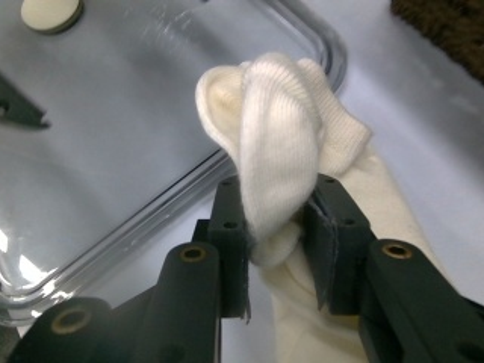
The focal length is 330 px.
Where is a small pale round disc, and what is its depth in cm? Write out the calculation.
Position in the image: (49, 15)
Endpoints: (21, 16), (79, 16)
Size in the image = 79 − 21 = 58 px
True size ≈ 3.4 cm
Depth = focal length × true size / size in the image = 330 × 3.4 / 58 = 19.3 cm
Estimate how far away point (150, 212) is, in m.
0.145
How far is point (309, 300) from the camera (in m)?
0.100
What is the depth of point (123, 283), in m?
0.137
